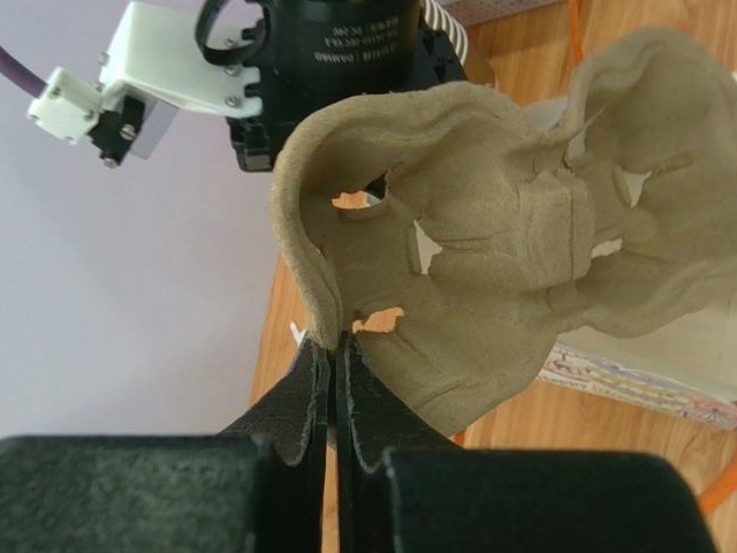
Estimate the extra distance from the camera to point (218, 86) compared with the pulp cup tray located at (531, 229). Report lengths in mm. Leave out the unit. 44
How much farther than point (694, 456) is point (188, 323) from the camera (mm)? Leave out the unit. 335
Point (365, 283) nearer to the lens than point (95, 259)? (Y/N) Y.
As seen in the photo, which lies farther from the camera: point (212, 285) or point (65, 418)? point (212, 285)
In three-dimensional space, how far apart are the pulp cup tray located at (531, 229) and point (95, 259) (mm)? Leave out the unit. 642
